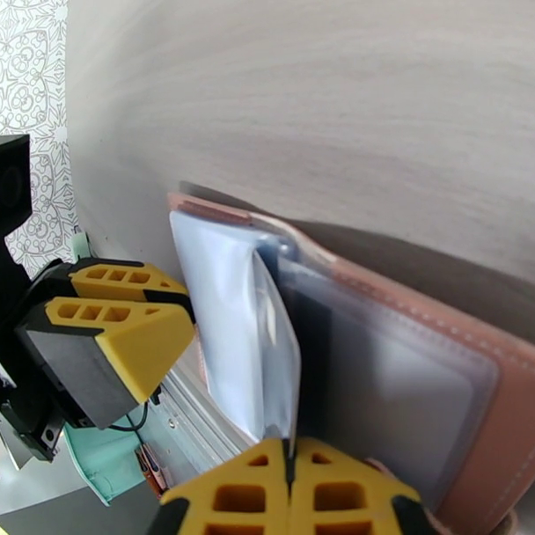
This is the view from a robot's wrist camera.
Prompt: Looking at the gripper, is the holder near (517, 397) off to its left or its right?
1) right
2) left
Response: 1

